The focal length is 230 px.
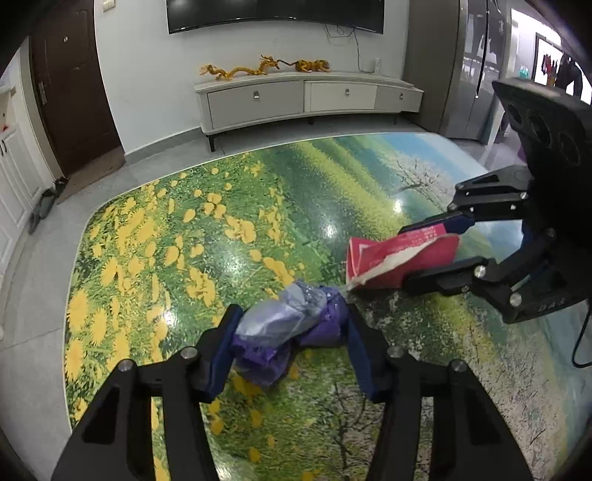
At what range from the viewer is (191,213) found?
18.6 centimetres

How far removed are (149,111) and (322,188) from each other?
1.54 metres

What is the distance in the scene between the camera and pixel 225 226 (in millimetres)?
176

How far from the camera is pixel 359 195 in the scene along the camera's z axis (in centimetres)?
19.9

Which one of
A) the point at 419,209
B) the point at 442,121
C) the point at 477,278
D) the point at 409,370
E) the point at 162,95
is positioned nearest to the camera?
the point at 409,370

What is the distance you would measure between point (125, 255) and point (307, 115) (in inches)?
57.98

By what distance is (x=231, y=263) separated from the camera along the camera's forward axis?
15.3cm

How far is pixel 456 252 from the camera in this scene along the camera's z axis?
157mm

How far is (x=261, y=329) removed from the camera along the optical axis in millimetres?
95

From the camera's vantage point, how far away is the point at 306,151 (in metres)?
0.25

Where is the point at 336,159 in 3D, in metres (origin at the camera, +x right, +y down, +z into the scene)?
(0.049, -0.100, 0.238)

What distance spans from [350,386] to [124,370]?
0.11 metres

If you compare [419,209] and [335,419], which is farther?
[419,209]

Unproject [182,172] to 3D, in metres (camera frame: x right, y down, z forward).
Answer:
(-0.127, -0.088, 0.230)

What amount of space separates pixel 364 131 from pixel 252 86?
0.86 m

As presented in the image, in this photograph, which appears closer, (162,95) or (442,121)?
(162,95)

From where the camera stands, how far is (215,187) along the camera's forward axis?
20.8cm

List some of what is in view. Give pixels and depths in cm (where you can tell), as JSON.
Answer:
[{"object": "flower meadow", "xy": [222, 229], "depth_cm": 17.3}, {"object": "low white TV cabinet", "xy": [307, 100], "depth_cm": 122.3}, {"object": "dark door", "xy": [74, 93]}, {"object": "packet", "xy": [392, 259], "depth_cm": 12.2}]
